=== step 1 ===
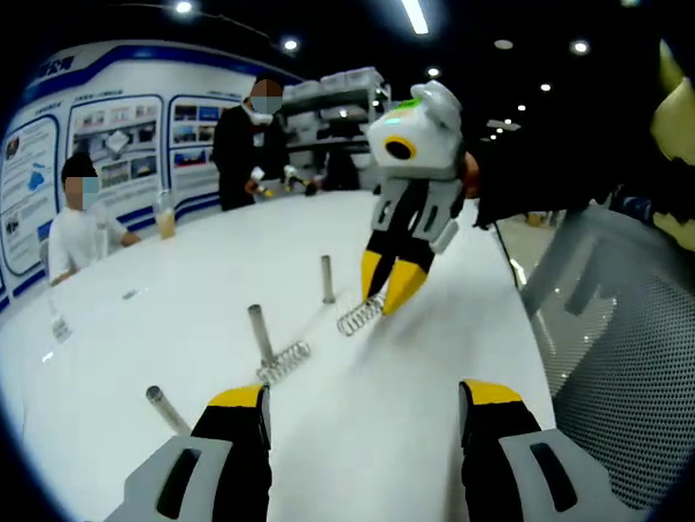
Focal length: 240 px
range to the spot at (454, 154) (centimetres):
17.2
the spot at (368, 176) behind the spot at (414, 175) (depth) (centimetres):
185.9
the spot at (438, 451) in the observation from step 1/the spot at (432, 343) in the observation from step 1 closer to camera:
spot at (438, 451) in the observation from step 1
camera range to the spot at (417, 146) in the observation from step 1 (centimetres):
16.9
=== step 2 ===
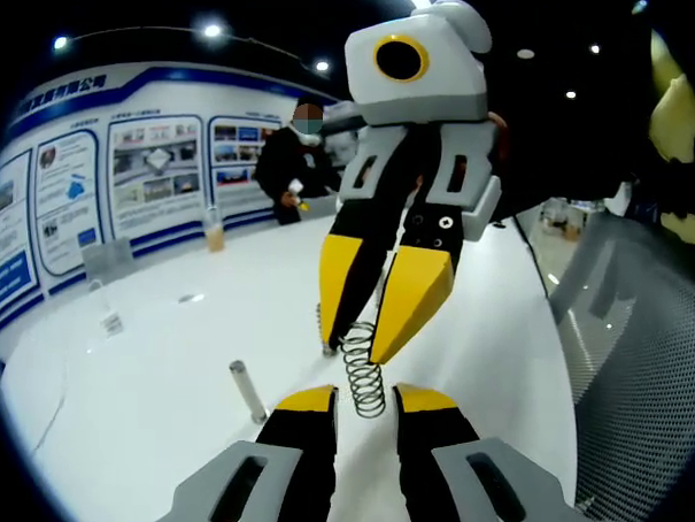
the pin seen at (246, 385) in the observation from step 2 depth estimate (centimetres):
14.4
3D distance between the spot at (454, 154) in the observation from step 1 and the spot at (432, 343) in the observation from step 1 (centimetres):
17.2
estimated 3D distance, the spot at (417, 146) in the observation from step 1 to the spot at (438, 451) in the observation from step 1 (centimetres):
21.8
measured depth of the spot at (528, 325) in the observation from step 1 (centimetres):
21.8
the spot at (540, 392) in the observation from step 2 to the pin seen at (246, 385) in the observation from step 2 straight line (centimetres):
23.9
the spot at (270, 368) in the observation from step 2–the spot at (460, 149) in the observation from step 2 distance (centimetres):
24.2
